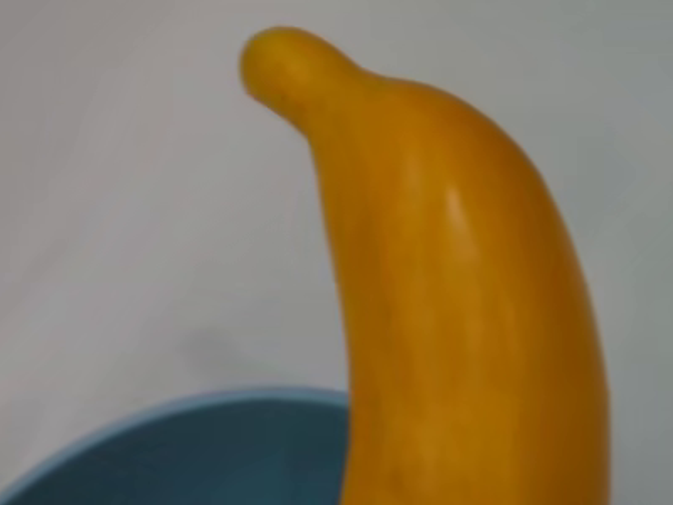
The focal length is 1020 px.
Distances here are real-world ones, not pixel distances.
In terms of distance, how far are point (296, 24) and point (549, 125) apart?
0.444 ft

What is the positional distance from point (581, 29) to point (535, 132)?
55 millimetres

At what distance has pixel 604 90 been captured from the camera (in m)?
0.387

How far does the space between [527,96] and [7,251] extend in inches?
8.58

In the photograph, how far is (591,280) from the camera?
13.37 inches

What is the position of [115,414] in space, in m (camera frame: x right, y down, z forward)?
(-0.077, 0.057, 0.362)

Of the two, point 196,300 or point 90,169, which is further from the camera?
point 90,169

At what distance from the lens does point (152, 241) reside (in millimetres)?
406

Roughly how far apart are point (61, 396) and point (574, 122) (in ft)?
0.701

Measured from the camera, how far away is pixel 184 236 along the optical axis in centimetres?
40.3

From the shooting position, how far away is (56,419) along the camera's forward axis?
1.206 ft

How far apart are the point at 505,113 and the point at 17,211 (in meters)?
0.206

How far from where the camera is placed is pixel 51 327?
0.394 meters

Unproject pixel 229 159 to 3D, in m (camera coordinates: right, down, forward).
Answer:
(-0.044, -0.038, 0.421)

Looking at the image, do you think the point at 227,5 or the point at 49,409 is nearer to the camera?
the point at 49,409

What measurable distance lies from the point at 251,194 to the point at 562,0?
6.00 inches

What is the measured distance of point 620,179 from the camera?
36.0cm

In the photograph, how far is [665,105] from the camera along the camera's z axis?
1.227ft

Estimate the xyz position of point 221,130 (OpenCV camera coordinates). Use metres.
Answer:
(-0.048, -0.051, 0.432)

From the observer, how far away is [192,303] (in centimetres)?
38.2
